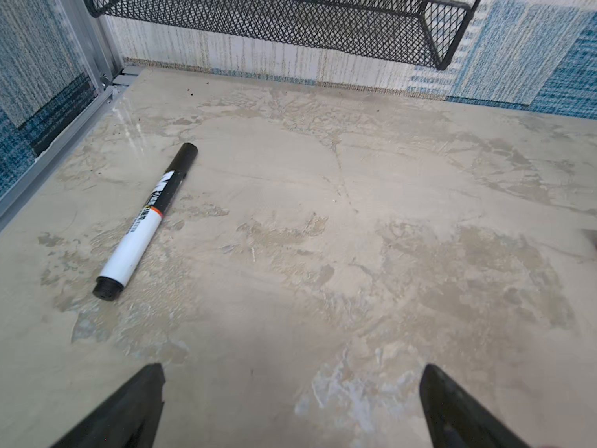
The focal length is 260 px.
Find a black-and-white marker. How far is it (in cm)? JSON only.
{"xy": [146, 222], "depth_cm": 19.1}
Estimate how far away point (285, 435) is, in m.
0.137
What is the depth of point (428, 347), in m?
0.169
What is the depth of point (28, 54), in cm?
28.9
